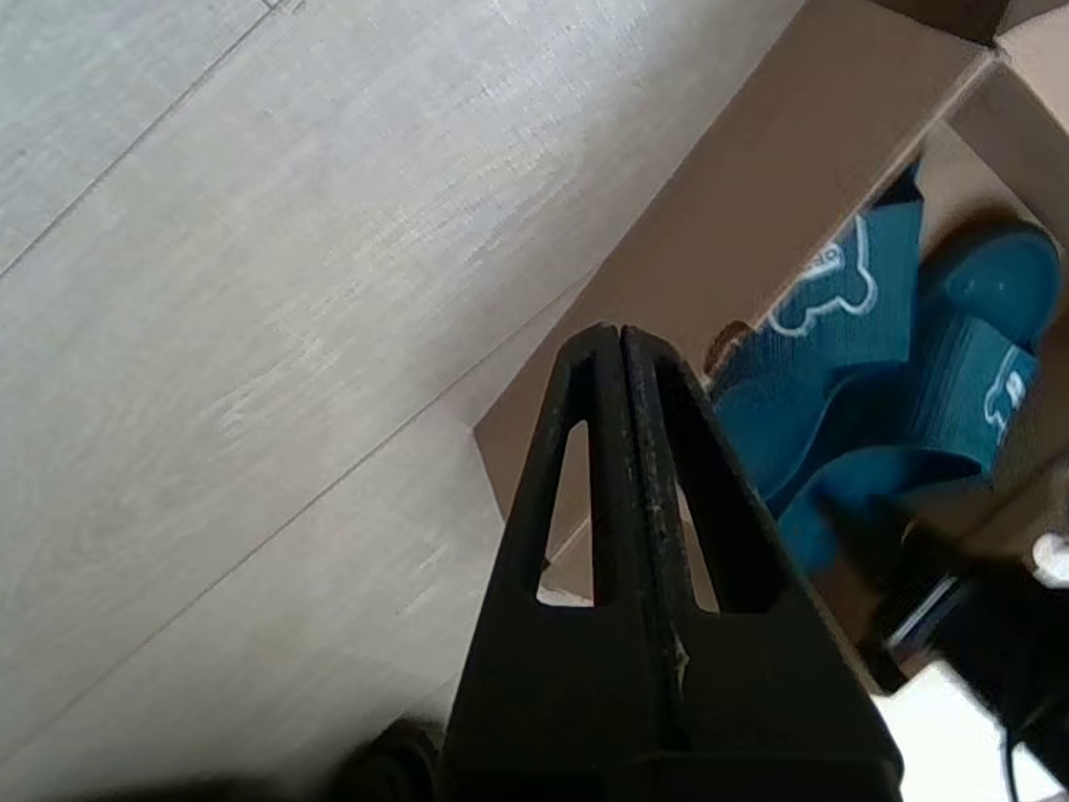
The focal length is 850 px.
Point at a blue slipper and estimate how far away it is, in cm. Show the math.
Position in the image: (911, 436)
Edges: (817, 570), (1046, 238)
Apparent size = √((1046 - 817)² + (570 - 238)²) = 403 px
Actual size ≈ 22.7 cm
Distance = focal length · actual size / apparent size = 850 · 22.7 / 403 = 47.9 cm
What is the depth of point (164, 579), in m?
0.477
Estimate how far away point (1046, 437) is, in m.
0.510
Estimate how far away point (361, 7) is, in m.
0.341
